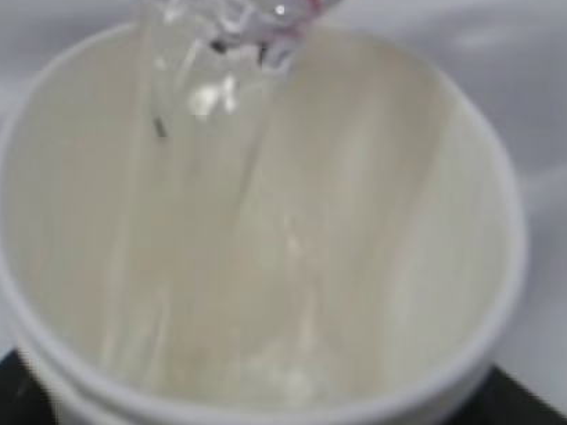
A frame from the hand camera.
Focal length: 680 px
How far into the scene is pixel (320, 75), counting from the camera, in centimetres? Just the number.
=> 11.1
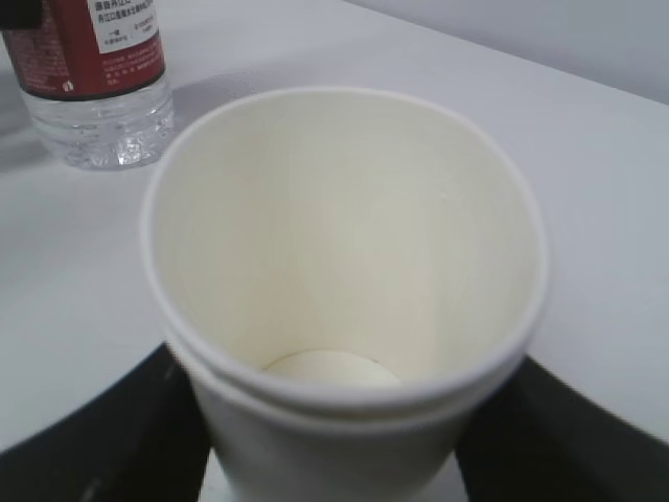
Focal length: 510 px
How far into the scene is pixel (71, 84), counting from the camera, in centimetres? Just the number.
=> 21.8
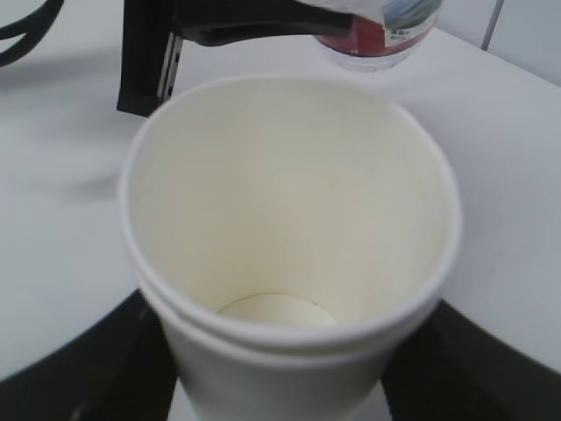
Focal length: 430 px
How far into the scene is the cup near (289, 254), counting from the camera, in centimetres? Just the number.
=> 13.9
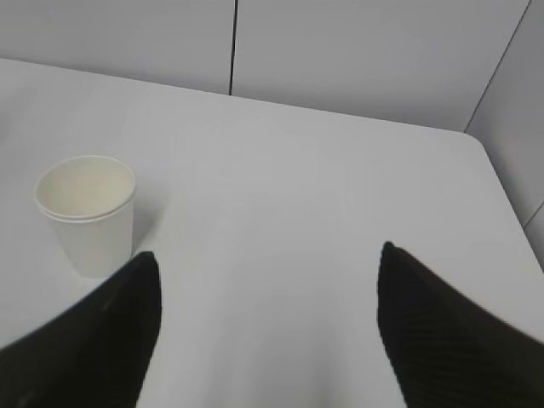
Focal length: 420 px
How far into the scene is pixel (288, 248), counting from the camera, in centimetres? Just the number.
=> 43.2
